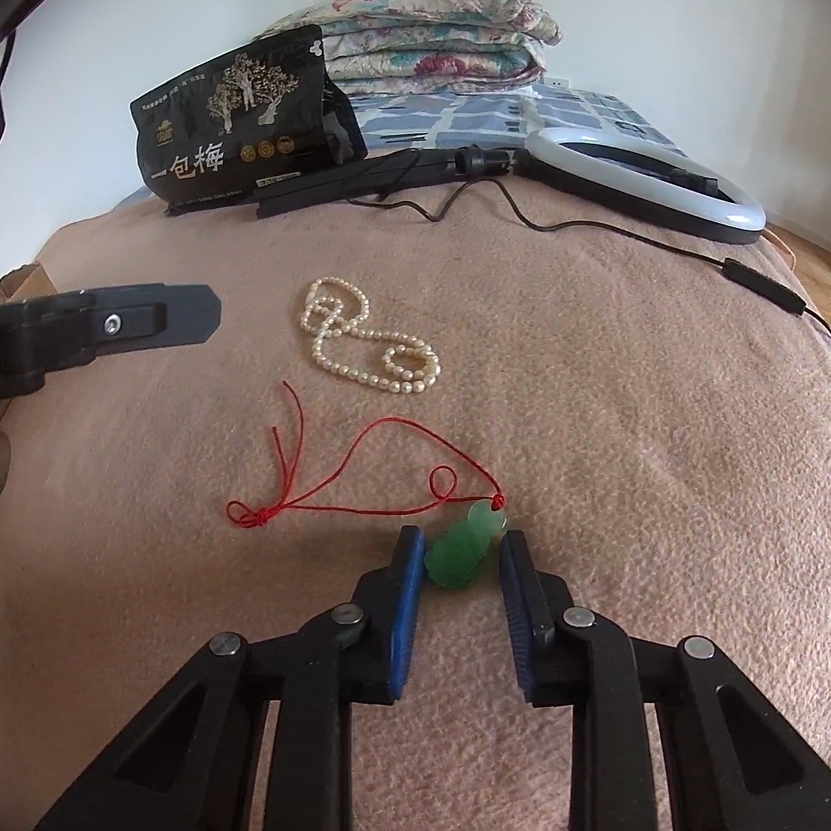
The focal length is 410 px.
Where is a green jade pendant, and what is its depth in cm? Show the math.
Location: (454, 556)
Opposite edges: (446, 530), (484, 556)
Size in pixels = sqrt((484 - 446)**2 + (556 - 530)**2) = 46 px
True size ~ 1.4 cm
Distance from the camera = focal length * true size / size in pixels = 410 * 1.4 / 46 = 12.5 cm
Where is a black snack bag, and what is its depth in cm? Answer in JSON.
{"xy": [260, 114], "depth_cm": 22.1}
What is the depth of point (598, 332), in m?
0.178
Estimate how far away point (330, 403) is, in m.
0.153
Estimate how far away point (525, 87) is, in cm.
68.3
